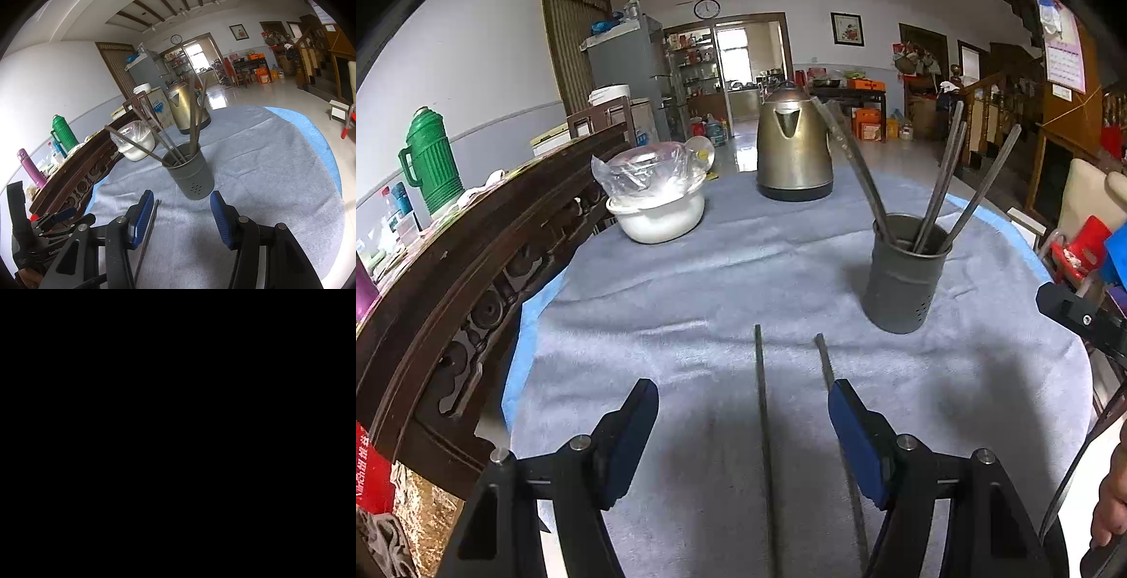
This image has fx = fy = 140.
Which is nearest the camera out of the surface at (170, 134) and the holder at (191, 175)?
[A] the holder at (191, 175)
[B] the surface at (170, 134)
[A]
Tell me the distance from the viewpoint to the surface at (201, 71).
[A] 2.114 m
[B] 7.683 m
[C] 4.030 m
[C]
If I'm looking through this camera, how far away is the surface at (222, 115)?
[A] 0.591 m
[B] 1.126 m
[A]
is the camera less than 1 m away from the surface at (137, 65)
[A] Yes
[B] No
[B]
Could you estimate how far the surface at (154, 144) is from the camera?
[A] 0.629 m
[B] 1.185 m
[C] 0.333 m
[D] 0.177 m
[A]
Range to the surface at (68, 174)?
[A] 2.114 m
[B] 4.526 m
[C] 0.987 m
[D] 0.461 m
[D]
